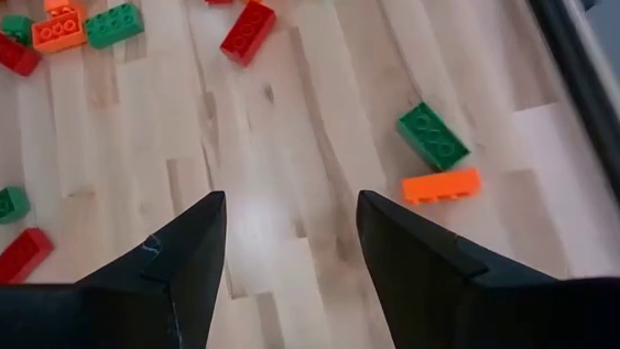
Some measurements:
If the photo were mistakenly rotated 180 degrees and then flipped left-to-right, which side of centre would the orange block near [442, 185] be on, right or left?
Right

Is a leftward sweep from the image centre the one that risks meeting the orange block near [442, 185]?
No

